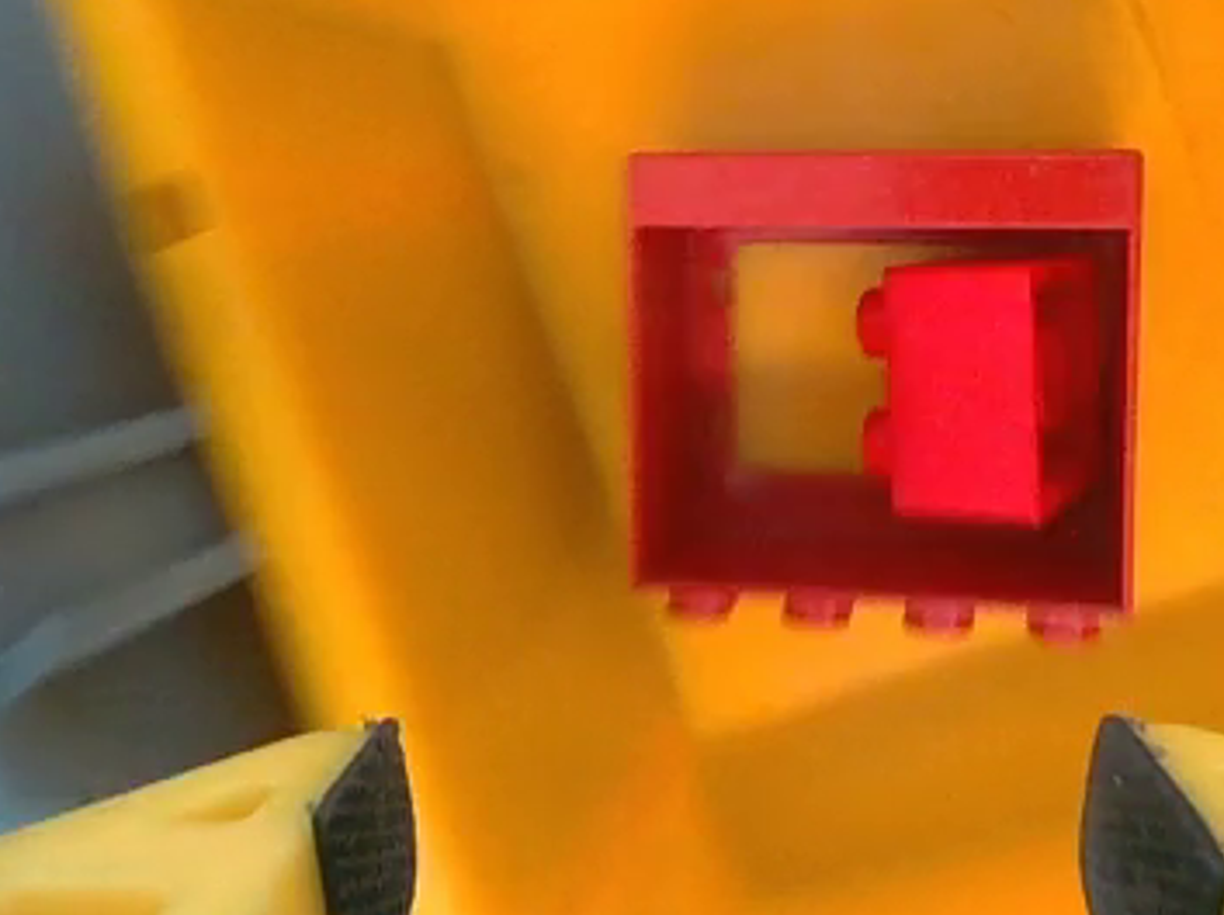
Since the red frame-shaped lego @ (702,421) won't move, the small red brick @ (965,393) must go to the left in the image to meet it.
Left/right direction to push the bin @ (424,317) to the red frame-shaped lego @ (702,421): right.
